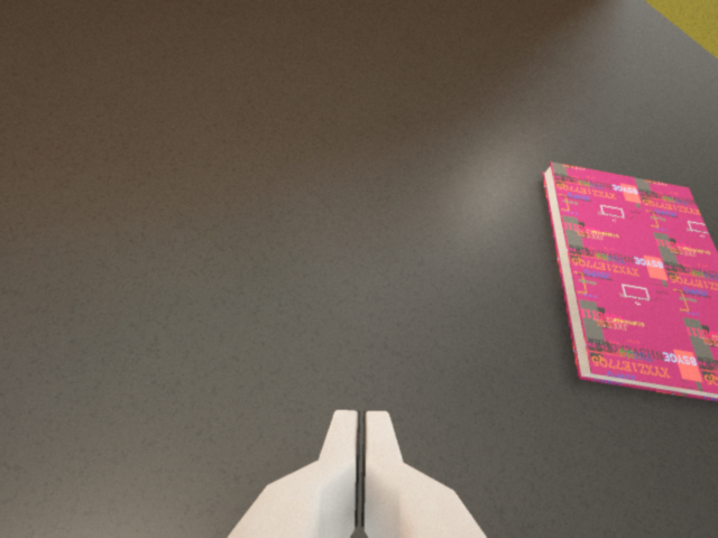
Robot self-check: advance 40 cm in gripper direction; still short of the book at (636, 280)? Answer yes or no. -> No.
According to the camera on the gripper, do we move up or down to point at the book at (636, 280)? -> Up.
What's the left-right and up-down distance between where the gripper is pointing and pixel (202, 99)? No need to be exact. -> Left by 15 cm; up by 20 cm.
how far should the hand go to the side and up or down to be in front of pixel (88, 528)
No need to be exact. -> Left by 13 cm; down by 7 cm.
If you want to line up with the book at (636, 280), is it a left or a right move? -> Right.
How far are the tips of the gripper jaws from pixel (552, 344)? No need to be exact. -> Around 20 cm.
